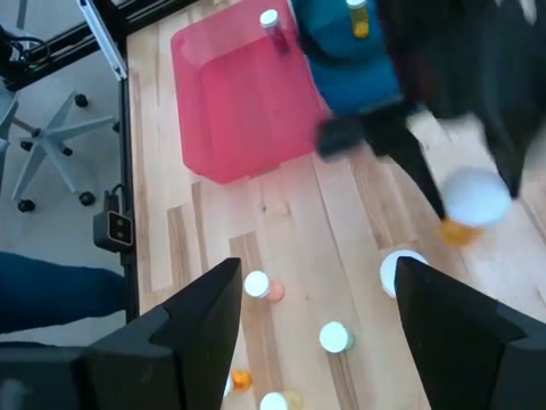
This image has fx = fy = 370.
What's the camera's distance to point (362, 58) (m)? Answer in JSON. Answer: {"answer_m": 0.522}
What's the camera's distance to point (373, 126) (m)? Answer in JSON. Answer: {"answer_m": 0.231}
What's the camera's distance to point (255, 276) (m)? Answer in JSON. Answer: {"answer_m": 0.387}
